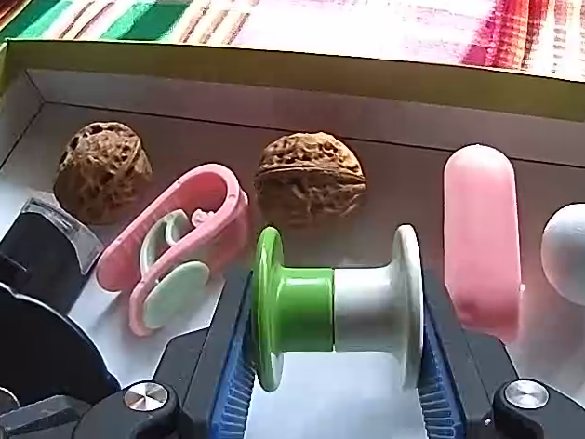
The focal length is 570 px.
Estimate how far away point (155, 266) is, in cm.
14.0
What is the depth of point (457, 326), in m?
0.095
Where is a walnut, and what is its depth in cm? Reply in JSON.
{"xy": [309, 177], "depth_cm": 14.6}
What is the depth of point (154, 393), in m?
0.078
